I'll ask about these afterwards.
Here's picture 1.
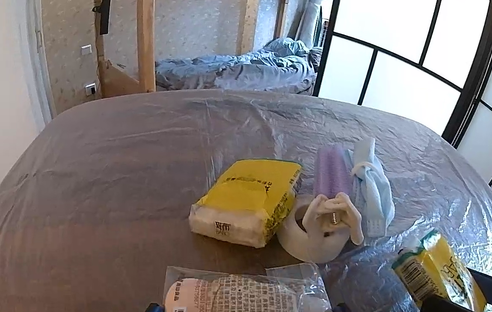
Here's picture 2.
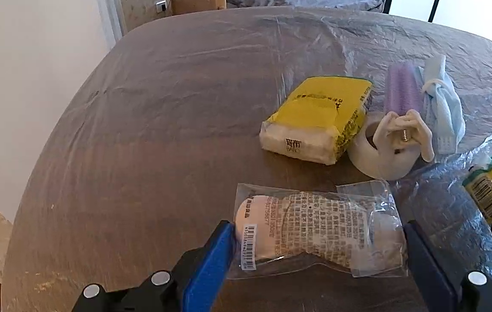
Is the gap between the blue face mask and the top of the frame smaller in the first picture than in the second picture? no
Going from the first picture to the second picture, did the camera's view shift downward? yes
